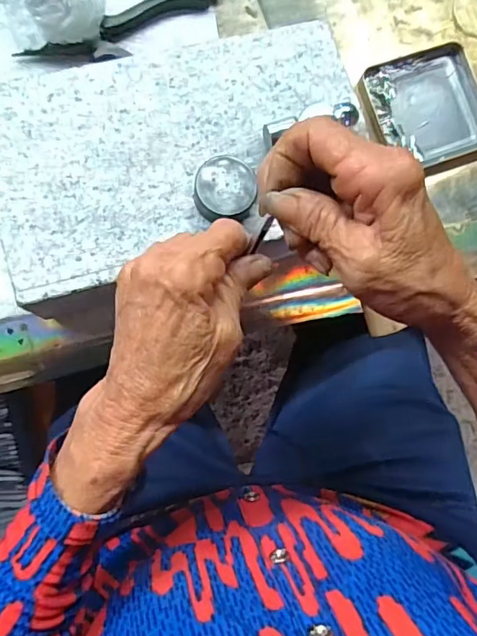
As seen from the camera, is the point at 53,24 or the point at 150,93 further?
the point at 53,24

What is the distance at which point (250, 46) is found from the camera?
1.078 ft

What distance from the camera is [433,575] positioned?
266 millimetres

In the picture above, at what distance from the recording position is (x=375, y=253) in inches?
7.98

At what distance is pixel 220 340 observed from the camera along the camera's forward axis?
0.727 ft

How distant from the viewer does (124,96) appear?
1.031ft

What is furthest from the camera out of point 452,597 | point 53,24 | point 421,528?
point 421,528

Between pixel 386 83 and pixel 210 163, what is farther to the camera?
pixel 386 83

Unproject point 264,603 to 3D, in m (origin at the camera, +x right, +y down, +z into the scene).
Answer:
(0.013, 0.147, 0.251)

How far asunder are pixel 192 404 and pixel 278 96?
0.723ft

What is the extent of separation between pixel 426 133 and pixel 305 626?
38.8 centimetres

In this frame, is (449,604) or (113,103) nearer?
(449,604)

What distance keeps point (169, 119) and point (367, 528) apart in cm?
29.0

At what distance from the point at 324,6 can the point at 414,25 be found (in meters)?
0.085

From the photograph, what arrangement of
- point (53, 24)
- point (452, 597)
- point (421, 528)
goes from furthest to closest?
point (421, 528)
point (53, 24)
point (452, 597)

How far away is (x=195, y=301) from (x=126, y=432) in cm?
6.8

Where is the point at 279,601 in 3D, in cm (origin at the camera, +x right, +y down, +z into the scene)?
(2.1, 14.7, 25.2)

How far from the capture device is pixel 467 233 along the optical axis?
0.421 metres

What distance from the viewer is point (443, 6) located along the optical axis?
444mm

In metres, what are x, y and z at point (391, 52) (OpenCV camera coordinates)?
(0.134, -0.233, 0.425)

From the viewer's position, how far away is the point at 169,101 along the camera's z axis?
0.317 m

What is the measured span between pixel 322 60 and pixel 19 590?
36.2cm

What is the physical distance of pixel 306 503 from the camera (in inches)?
13.50
